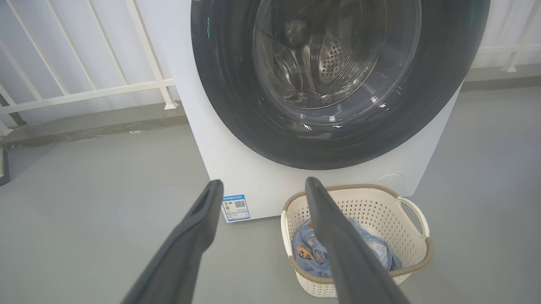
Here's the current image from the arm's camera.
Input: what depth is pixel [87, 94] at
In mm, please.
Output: Depth: 1097 mm.
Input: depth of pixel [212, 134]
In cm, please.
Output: Depth: 44.3 cm.
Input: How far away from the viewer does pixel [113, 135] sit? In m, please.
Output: Estimated at 1.203 m.
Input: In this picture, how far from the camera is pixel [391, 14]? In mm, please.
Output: It's roughly 367 mm from the lens.
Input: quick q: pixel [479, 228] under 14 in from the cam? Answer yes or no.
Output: no
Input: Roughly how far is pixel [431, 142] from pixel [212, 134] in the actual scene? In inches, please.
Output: 20.7 in
